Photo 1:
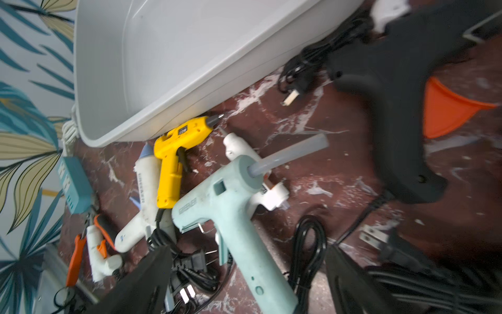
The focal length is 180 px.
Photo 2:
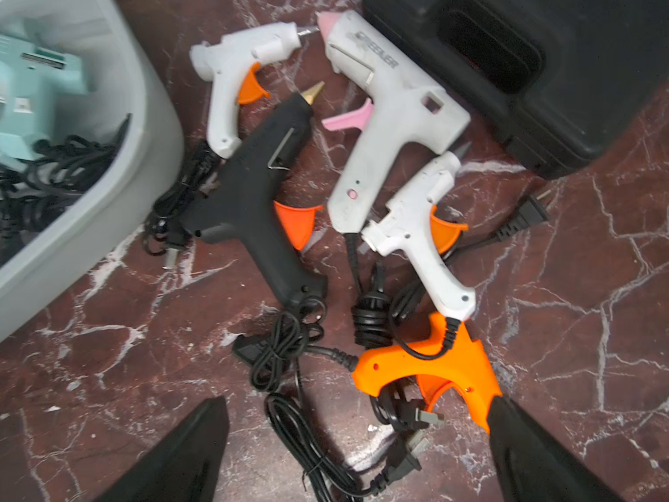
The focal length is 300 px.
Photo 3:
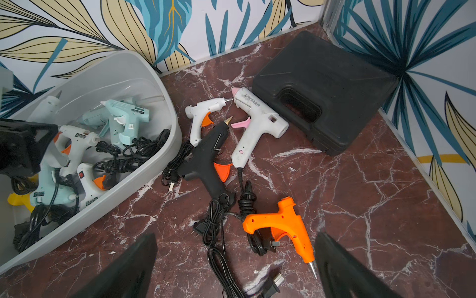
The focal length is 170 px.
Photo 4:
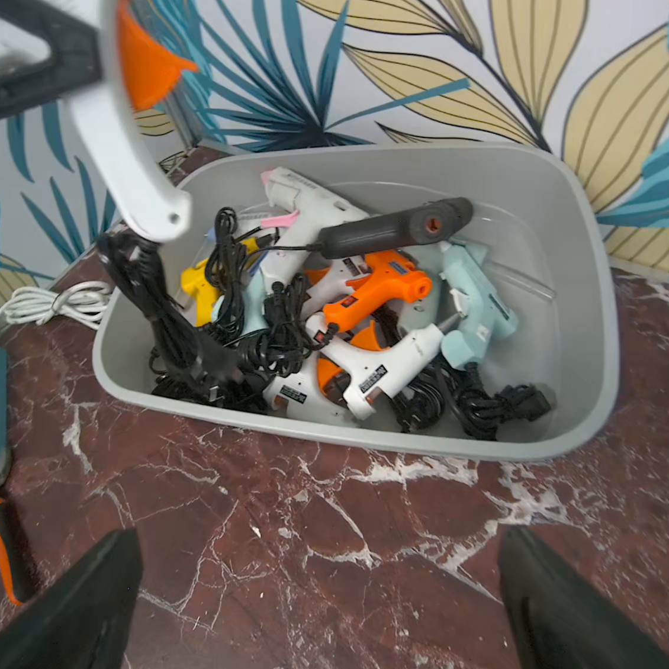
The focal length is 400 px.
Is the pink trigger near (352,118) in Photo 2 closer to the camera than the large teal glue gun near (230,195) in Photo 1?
No.
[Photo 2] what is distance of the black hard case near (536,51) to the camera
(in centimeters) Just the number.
22.4
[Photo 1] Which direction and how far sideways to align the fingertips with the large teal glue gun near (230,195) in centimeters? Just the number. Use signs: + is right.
-1.7
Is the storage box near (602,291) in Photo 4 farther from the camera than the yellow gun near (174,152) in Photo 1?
Yes.
